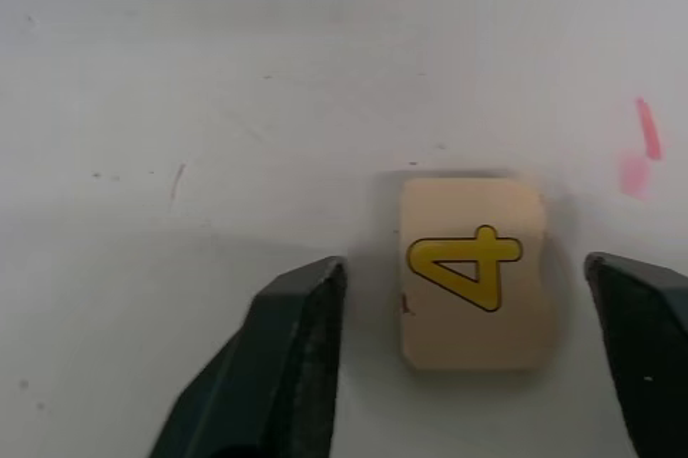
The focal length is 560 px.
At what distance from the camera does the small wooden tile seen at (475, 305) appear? It's about 10.1cm away.
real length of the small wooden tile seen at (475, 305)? It comes to about 3.6cm.
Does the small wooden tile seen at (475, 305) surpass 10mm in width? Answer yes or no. Yes
